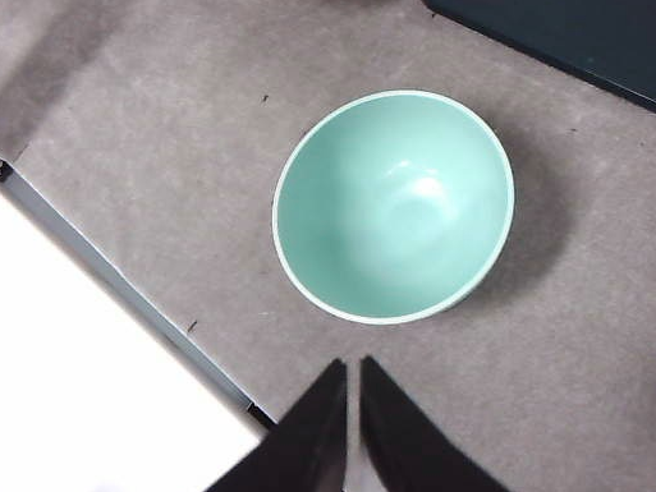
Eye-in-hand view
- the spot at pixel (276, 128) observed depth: 15.0 in
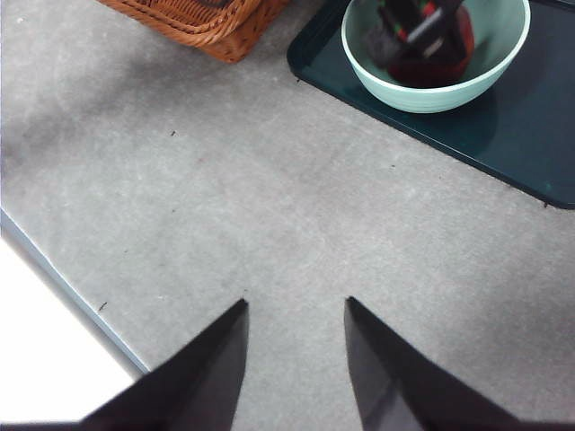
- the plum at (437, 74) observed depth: 11.3 in
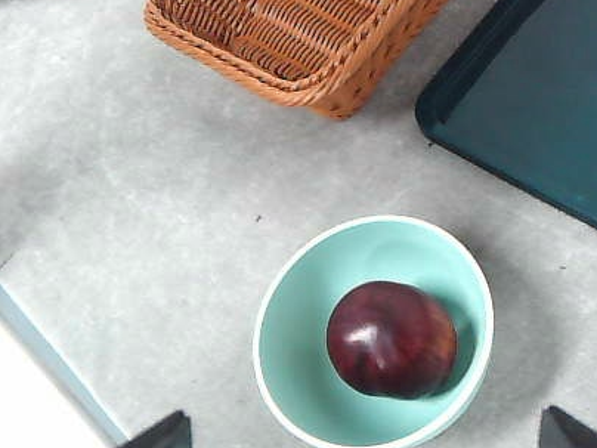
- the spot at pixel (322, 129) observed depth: 18.1 in
